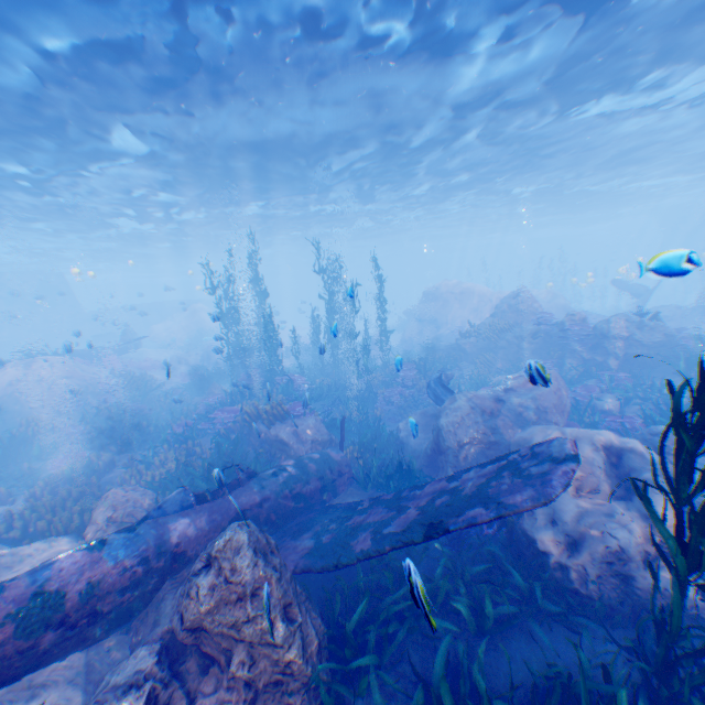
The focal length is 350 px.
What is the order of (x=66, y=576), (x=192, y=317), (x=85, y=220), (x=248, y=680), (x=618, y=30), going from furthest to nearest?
(x=192, y=317)
(x=85, y=220)
(x=618, y=30)
(x=66, y=576)
(x=248, y=680)

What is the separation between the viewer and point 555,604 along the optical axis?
5523 mm

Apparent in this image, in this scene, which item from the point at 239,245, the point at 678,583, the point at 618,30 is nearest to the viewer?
the point at 678,583

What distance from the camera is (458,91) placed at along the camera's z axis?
45.7 ft

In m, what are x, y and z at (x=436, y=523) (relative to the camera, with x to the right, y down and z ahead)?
(1.26, 2.56, 5.27)

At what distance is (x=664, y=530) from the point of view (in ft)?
11.1

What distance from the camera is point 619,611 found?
550 centimetres

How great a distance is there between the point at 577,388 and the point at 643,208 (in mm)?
49628

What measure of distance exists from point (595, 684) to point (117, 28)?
51.8 ft

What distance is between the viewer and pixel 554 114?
16.7 meters

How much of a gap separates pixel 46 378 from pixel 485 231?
55.2 m

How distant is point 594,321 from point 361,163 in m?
18.2

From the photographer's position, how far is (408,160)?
20.8 m

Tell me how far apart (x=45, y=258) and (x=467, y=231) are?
54222mm

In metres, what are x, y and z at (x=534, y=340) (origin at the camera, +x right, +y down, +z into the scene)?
(8.99, -0.57, 17.38)

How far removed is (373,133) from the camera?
16859 millimetres

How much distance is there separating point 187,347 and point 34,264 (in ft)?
86.0

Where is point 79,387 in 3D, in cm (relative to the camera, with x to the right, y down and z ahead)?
(-1380, 176, 1784)

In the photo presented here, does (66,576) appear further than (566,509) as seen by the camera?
No

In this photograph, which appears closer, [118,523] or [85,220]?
[118,523]

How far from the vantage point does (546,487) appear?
15.9 feet

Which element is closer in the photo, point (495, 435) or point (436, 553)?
point (436, 553)

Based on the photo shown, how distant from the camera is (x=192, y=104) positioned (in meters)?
13.0
